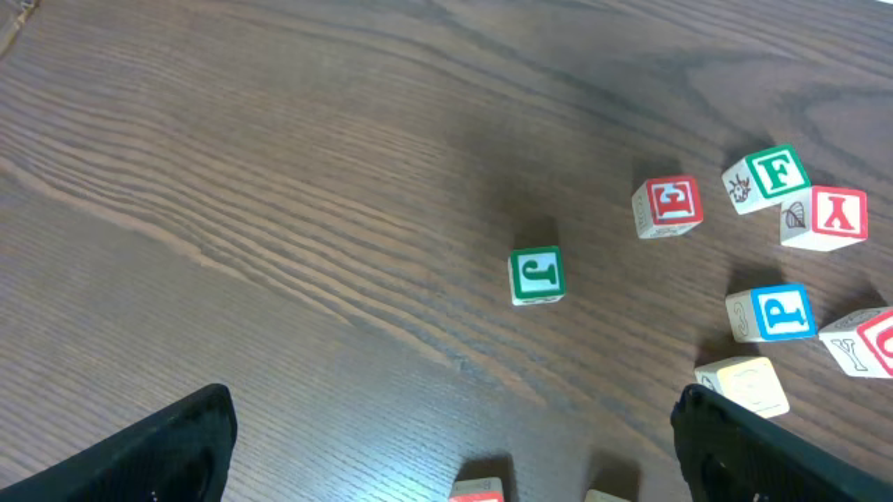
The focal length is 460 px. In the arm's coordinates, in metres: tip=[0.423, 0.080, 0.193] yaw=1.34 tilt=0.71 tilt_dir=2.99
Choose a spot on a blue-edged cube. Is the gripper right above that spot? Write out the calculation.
Blue-edged cube: pixel (770, 311)
Going straight down, the gripper lands at: (468, 383)
Offset right in the image ~ 0.172 m
Offset up in the image ~ 0.041 m
Image right, in the arm's axes = (cos(yaw), sin(yaw)) = (cos(1.34), sin(1.34)) = (0.229, 0.973)
Image up, in the arm's axes = (-sin(yaw), cos(yaw)) = (-0.973, 0.229)
Move = offset right * image right + offset up * image up = 0.172 * (0.229, 0.973) + 0.041 * (-0.973, 0.229) = (-0.001, 0.177) m
Goal = tip + move = (0.423, 0.080) + (-0.001, 0.177) = (0.422, 0.257) m
Distance to move = sqrt((-0.001)**2 + 0.177**2) = 0.177 m
Lined up (within 0.02 m)? 0.177 >= 0.02, so no
